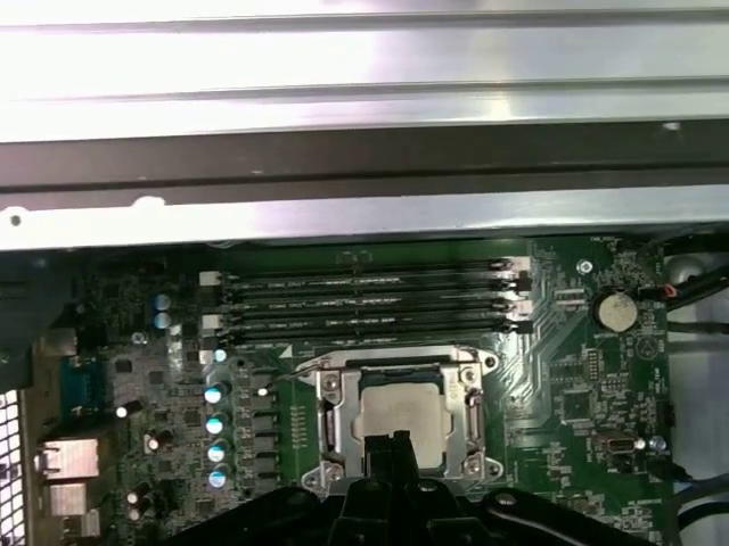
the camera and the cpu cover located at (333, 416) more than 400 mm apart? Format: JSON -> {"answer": false}
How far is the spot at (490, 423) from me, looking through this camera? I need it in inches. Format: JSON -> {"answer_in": 9.1}
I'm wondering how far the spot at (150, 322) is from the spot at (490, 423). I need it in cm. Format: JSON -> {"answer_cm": 17.9}
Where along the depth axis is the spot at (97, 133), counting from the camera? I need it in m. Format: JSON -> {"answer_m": 0.250}
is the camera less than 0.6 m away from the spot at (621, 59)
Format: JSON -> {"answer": true}
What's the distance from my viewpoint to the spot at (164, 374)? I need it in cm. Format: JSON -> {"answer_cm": 22.5}
